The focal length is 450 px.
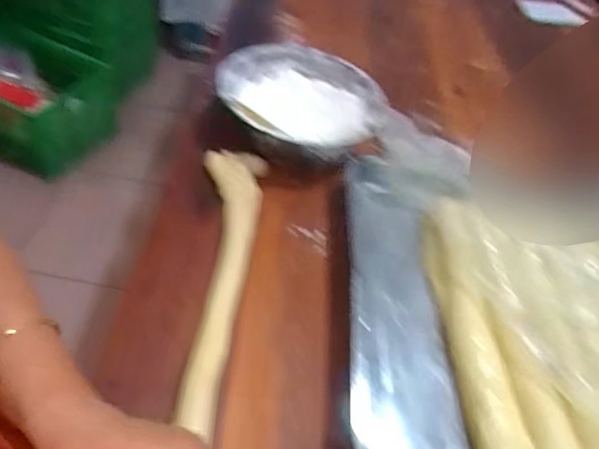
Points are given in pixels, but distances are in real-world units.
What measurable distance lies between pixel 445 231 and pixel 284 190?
0.685ft

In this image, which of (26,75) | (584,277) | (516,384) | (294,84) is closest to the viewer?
(516,384)

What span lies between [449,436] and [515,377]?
0.095 metres

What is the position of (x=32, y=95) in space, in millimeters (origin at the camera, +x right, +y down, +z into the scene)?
(-936, -452, 1518)

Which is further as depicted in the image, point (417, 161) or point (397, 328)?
point (417, 161)

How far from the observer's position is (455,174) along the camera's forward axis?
1.944 ft

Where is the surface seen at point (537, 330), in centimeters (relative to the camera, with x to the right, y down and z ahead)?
(24.6, 11.0, 49.3)

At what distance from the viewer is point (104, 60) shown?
153.4 centimetres

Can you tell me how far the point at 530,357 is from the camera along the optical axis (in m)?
0.479

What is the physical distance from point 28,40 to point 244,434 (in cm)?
157.8

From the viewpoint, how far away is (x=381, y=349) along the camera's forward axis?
1.525ft

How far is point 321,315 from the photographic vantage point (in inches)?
19.72

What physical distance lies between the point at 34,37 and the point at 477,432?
1.693 metres

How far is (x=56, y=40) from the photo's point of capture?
1502 millimetres

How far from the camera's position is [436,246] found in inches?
21.99

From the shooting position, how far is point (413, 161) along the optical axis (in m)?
0.610

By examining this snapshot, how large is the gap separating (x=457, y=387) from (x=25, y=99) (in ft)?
5.390

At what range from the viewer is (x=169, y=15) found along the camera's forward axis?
2.155 meters

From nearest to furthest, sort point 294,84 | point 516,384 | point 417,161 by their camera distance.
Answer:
point 516,384
point 417,161
point 294,84

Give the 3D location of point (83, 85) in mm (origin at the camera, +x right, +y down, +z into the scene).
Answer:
(-773, -497, 1564)

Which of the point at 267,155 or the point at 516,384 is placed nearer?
the point at 516,384

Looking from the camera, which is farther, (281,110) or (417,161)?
(281,110)

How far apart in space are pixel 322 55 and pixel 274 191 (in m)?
0.256
